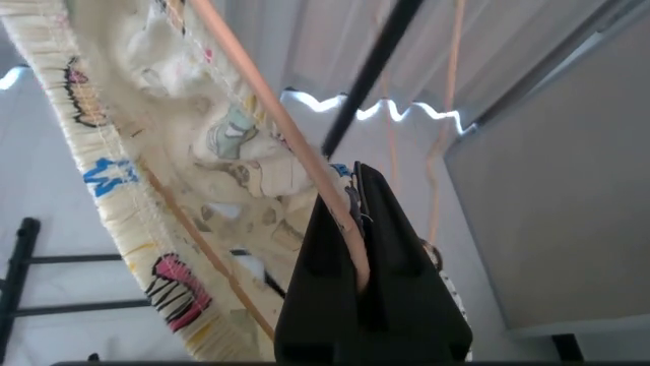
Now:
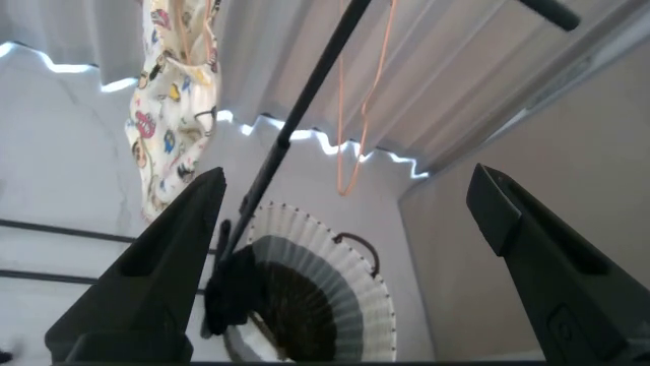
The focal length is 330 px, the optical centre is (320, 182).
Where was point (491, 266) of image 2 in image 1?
[562, 228]
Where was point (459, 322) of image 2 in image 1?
[528, 287]
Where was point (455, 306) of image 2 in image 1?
[522, 270]
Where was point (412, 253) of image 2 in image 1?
[467, 214]
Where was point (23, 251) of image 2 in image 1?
[84, 282]
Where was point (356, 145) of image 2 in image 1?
[391, 103]
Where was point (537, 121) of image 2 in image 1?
[618, 49]
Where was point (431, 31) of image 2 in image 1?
out of view
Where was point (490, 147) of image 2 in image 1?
[553, 89]
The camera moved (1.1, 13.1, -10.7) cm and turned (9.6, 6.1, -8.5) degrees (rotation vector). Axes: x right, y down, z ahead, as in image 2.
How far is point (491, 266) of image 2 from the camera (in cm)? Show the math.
In image 1: (562, 228)
Lens distortion: small
With the camera's turn undone = (562, 228) rotated by (-9.6, -6.1, 8.5) degrees = (508, 313)
Disparity in y = 313 - 266 = 47 px
Pixels from centre = 313 - 182 = 131 px
Depth = (focal length * move down - pixels from centre * move ahead) / disparity = (330 * 13.1 - 131 * (-10.7)) / 47 = (4323 - (-1401.7)) / 47 = 5724.7 / 47 = 121.8 cm
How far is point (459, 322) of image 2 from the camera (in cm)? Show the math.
In image 1: (528, 287)
Lens distortion: small
With the camera's turn undone = (528, 287) rotated by (-9.6, -6.1, 8.5) degrees = (474, 372)
Disparity in y = 372 - 322 = 50 px
Pixels from centre = 372 - 182 = 190 px
Depth = (focal length * move down - pixels from centre * move ahead) / disparity = (330 * 13.1 - 190 * (-10.7)) / 50 = (4323 - (-2033)) / 50 = 6356 / 50 = 127.1 cm
